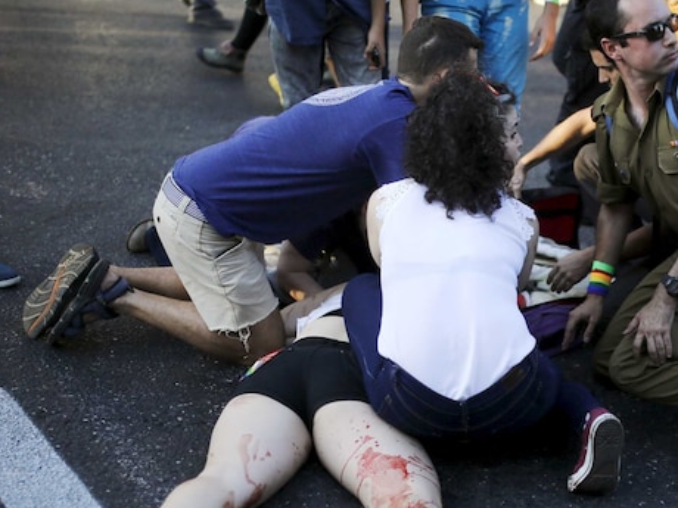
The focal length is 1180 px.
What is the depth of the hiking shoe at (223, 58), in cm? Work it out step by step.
Opposite edges: (196, 52), (244, 64)
True size parallel to the image plane ≈ 29.5 cm
Apparent size = √((244 − 196)² + (64 − 52)²) = 49 px
Depth = focal length × true size / apparent size = 1180 × 29.5 / 49 = 710.4 cm
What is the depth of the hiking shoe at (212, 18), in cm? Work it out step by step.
Opposite edges: (187, 22), (232, 22)
True size parallel to the image plane ≈ 31.4 cm
Apparent size = 232 − 187 = 45 px
Depth = focal length × true size / apparent size = 1180 × 31.4 / 45 = 823.4 cm
